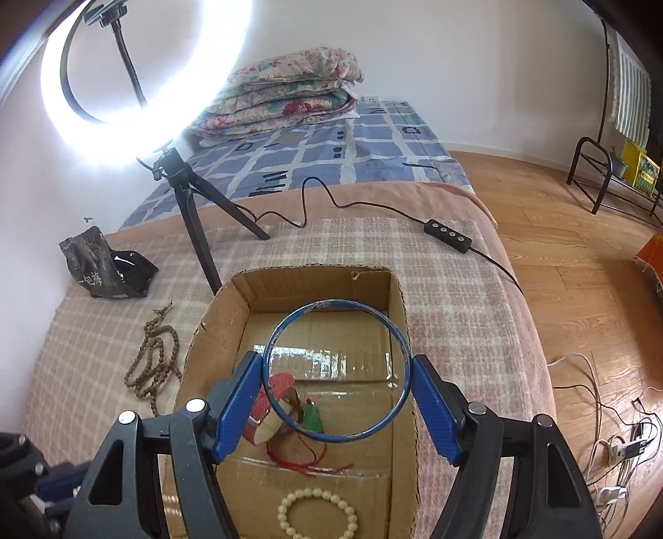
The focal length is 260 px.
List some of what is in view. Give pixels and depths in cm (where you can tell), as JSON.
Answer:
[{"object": "box", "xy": [314, 290], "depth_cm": 24.8}, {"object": "red watch strap", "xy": [261, 412], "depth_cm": 15.6}, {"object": "black bag", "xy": [99, 270]}, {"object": "remote", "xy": [449, 234], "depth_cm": 30.9}, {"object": "cream bead bracelet", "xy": [316, 512]}, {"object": "thin blue bangle", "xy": [338, 304]}]

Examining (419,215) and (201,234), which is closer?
(201,234)

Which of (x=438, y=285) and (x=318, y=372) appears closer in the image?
(x=318, y=372)

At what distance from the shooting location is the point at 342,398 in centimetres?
20.7

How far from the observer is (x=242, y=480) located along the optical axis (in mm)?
164

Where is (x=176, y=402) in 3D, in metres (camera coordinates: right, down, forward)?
(-0.124, 0.091, 0.160)

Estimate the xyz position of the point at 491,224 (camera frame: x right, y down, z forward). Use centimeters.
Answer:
(25.9, -10.4, 35.2)

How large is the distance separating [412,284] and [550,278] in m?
0.717

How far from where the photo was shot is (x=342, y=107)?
0.798m

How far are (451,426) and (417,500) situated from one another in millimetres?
87

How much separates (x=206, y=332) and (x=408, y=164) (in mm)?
518

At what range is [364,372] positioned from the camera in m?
0.218

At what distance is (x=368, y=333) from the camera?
0.795 feet

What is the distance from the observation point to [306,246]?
0.346 m

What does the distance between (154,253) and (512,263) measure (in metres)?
0.979

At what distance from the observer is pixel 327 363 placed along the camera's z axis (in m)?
0.229

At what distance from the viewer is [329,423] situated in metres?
0.194

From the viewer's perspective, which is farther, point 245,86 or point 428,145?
point 245,86
